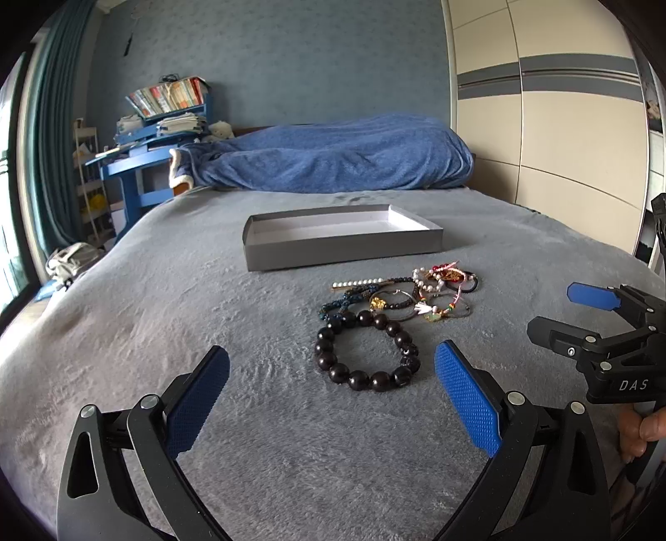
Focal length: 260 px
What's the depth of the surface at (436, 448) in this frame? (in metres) The surface at (436, 448) sits about 0.112 metres away.
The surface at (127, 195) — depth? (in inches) 53.5 inches.
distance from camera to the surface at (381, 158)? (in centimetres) Close to 104.1 centimetres.
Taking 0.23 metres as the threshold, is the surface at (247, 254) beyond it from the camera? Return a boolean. True
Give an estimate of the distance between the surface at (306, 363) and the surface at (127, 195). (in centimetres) Roughly 199.5 centimetres.
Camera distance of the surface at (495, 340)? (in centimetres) Approximately 19.3 centimetres.
